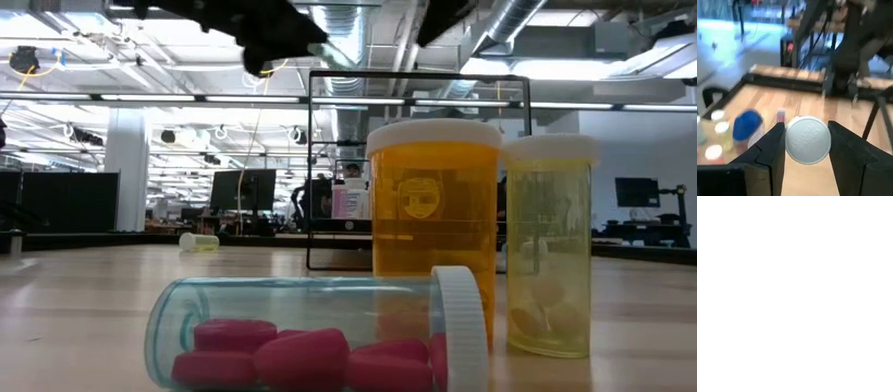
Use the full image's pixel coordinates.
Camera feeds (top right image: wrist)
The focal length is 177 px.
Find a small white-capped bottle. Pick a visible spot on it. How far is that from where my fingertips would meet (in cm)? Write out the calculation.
Where the fingertips would meet: at (805, 130), depth: about 11.0 cm
Small white-capped bottle: at (808, 141), depth: about 9.5 cm
Ahead = object depth - fingertip depth = 9.5 - 11.0 = -1.5 cm
Right of the fingertips: about 0.1 cm
Down from the fingertips: about 0.3 cm
Total distance = sqrt(ahead^2 + right^2 + down^2) = sqrt((-1.5)^2 + 0.1^2 + 0.3^2) = 1.5 cm
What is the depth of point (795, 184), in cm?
30.6
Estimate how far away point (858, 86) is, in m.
0.647
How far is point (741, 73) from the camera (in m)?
2.719
